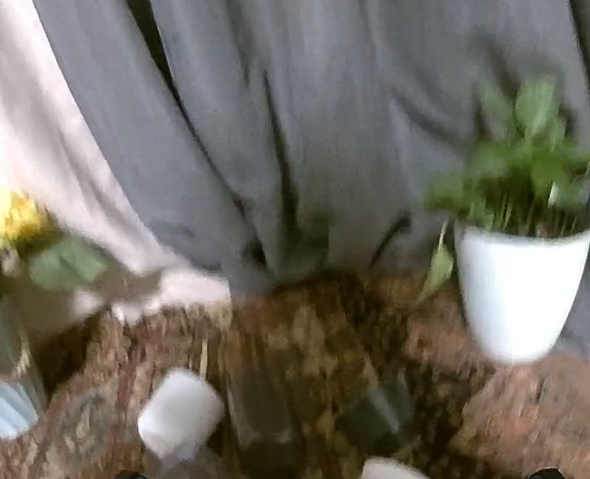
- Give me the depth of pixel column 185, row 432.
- 0.360 m.
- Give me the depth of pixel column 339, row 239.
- 0.490 m.
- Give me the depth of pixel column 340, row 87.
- 0.395 m.
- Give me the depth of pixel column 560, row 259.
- 0.350 m.
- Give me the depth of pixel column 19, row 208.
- 0.439 m.
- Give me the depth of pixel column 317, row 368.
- 0.473 m.
